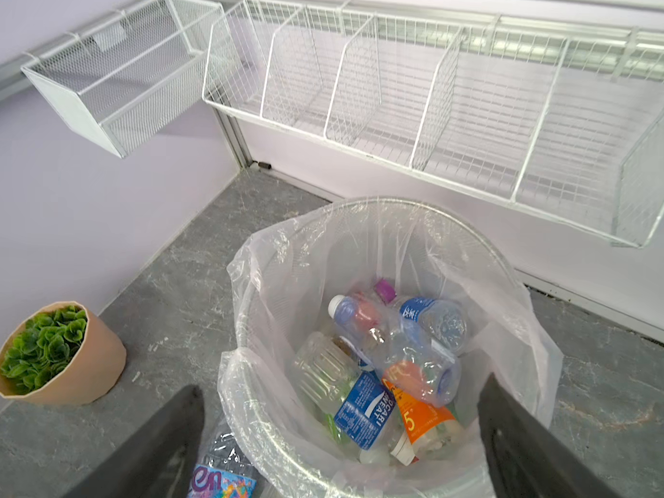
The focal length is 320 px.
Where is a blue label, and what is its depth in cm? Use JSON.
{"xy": [365, 410], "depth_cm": 34.8}
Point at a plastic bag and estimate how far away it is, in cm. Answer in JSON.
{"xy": [324, 254], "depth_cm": 39.2}
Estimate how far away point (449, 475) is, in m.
0.23
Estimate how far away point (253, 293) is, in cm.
32.0
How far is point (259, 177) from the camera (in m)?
0.84
